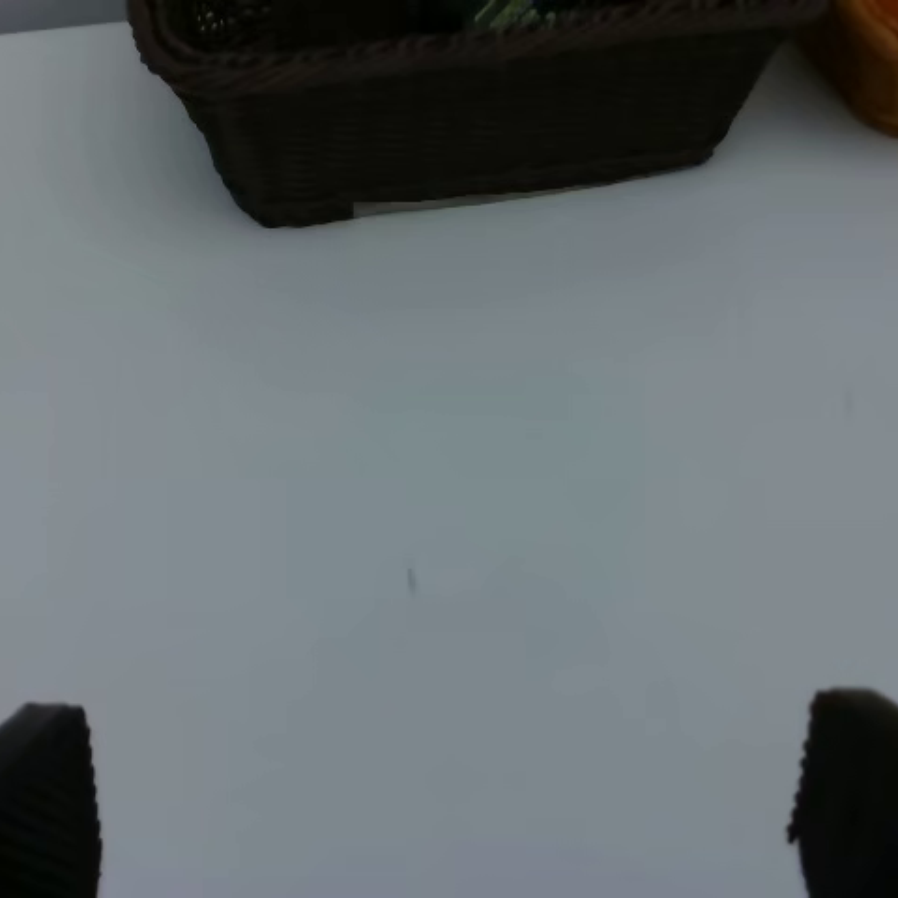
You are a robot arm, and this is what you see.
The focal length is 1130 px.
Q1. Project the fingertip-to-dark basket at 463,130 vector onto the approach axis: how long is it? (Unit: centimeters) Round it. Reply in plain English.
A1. Along the gripper's pointing direction, the dark basket at 463,130 lies ahead of the fingertips by 41 centimeters.

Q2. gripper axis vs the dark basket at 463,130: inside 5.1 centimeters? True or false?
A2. True.

